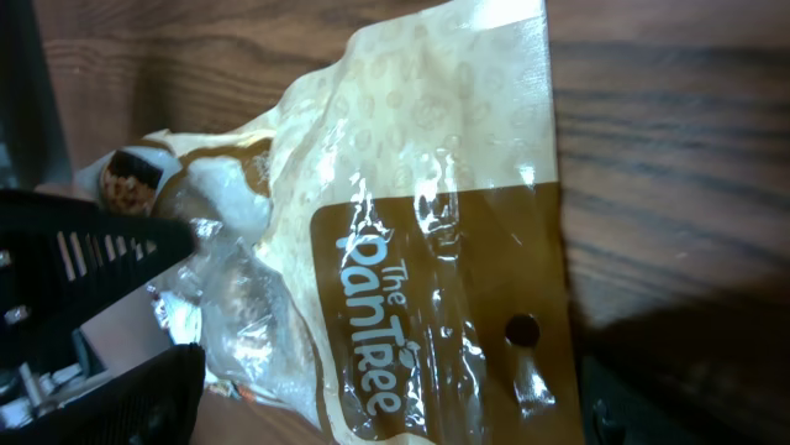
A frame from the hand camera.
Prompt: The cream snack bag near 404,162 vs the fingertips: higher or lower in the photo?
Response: Higher.

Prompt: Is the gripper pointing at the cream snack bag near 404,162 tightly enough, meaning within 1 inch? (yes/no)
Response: No.

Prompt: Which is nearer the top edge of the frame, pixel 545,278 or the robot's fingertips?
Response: Pixel 545,278.

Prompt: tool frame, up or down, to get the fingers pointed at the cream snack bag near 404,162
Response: Up.

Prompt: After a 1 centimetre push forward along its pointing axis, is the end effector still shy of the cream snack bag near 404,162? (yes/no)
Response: Yes.

